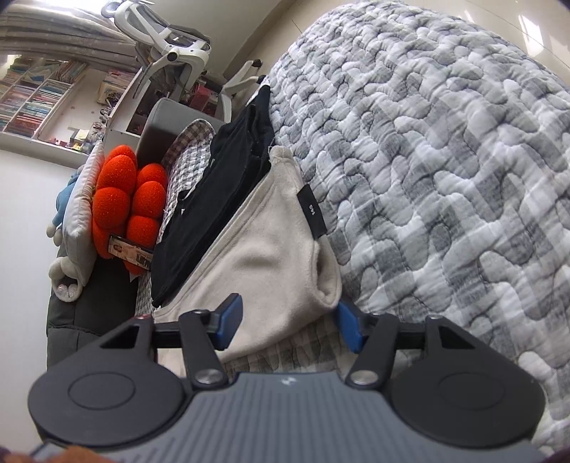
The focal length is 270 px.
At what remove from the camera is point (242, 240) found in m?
0.241

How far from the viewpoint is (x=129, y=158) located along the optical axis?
2.340 ft

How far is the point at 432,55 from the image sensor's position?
0.137 m

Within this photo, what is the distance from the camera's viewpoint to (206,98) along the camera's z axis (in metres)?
1.624

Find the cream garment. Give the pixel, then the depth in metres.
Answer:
(270, 249), 0.203 metres

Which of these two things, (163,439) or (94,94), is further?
(94,94)

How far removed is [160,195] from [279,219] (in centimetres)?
65.5

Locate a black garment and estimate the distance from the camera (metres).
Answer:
(213,196), 0.336 metres

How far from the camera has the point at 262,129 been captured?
0.846 feet

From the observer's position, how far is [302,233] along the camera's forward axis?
17.5 cm

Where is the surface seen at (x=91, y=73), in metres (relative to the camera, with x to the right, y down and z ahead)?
(-1.675, -1.400, 1.472)

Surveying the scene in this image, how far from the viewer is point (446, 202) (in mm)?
118

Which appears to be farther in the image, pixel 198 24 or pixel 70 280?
pixel 198 24

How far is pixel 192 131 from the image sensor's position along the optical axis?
75.7cm

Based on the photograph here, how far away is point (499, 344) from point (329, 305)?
0.288ft

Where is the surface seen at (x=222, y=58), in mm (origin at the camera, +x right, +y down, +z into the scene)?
(-558, -1536, 1876)

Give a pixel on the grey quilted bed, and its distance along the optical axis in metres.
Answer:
[445, 177], 0.120 metres

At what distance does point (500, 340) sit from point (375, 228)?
9.5 cm

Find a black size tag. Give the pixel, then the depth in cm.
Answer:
[312,211], 17.8 cm

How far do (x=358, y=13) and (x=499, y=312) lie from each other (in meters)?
0.312

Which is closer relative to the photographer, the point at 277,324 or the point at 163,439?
the point at 163,439
